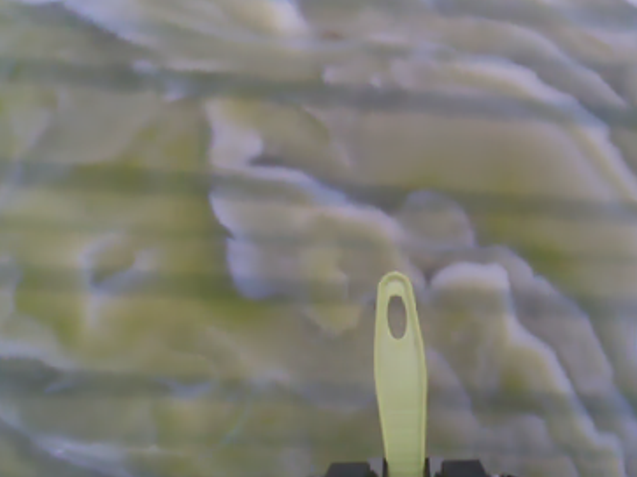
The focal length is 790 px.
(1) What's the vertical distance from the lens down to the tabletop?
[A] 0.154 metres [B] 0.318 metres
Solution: B
